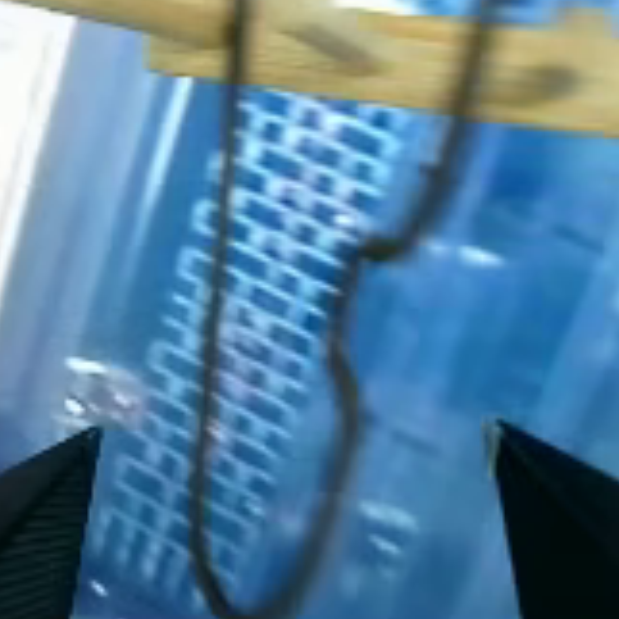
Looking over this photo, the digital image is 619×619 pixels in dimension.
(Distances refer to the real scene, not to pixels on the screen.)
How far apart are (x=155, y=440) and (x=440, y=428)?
0.078 meters

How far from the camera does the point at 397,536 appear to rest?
0.240 metres

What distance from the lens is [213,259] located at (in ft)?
0.789

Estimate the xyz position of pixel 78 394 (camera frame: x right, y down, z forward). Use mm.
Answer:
(-65, 24, 257)

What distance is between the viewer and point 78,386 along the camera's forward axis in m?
0.257

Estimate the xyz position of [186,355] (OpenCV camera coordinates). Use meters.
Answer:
(-0.033, 0.012, 0.247)

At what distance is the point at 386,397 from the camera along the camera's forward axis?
0.235m

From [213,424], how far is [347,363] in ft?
0.136

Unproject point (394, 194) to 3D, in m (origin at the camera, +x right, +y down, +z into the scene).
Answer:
(0.020, -0.028, 0.226)

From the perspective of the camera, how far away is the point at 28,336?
10.18 inches

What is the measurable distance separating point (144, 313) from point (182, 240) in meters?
0.023

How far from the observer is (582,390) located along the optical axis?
0.223m

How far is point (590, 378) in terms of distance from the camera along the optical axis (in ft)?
0.728

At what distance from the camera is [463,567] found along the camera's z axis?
237 mm

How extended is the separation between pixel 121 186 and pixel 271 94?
4.8 centimetres

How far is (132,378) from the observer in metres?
0.252

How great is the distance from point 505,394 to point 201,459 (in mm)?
83

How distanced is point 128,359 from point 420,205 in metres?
0.090
